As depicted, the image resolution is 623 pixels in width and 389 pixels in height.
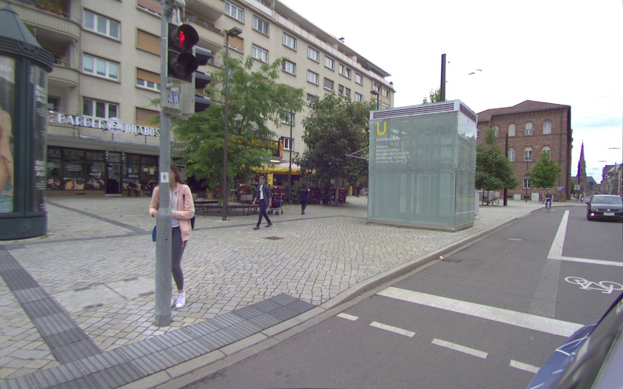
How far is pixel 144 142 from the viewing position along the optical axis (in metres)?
23.9

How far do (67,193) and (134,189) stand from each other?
3785mm

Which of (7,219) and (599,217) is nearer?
(7,219)

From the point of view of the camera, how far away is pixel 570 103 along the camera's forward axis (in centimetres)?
5702

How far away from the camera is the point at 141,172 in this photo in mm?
28647

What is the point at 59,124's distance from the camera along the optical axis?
63.0 feet

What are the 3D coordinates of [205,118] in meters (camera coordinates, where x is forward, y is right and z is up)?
(14.28, -4.53, 3.10)

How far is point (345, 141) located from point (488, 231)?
10.5 metres

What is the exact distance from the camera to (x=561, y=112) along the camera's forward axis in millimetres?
58336

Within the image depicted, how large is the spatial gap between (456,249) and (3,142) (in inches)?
438

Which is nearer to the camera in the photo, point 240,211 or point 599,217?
point 240,211

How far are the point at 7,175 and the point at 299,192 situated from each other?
1111 centimetres

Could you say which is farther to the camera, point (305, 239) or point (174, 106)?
point (305, 239)

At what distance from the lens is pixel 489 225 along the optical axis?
1311 centimetres

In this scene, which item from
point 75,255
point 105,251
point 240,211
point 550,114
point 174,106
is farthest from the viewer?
point 550,114

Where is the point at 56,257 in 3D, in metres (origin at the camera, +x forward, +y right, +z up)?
(6.03, -4.69, -1.21)

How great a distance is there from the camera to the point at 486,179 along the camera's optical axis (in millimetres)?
32533

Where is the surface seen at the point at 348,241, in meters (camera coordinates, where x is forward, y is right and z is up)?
(8.81, 1.12, -1.32)

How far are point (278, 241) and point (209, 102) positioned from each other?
17.8 ft

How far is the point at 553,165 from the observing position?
46.9 meters

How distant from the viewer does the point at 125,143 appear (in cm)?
2081

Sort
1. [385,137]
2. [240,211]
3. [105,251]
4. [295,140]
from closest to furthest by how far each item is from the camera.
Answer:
[105,251] < [385,137] < [240,211] < [295,140]

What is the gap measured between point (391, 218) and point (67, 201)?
16.8 metres
